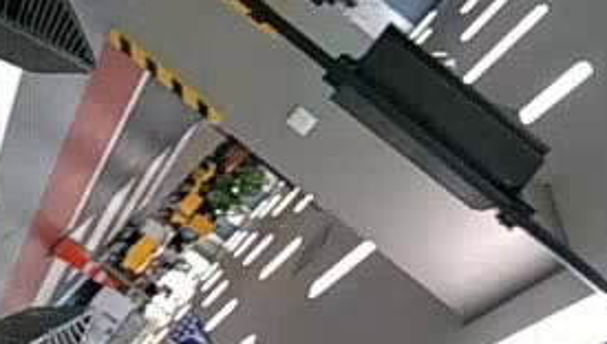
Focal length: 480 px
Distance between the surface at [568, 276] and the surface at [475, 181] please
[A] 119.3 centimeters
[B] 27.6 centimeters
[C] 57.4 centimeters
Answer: [A] 119.3 centimeters
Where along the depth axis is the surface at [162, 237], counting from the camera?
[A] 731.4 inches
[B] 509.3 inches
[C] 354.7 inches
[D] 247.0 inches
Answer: [C] 354.7 inches
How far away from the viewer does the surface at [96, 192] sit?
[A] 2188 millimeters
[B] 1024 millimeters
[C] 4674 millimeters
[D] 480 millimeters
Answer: [C] 4674 millimeters
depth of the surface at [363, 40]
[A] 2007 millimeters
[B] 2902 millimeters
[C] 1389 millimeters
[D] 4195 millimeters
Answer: [B] 2902 millimeters
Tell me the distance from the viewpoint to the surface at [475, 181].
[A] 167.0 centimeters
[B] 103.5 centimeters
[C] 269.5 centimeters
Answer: [A] 167.0 centimeters
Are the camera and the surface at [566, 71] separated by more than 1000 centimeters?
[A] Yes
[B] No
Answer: [B] No
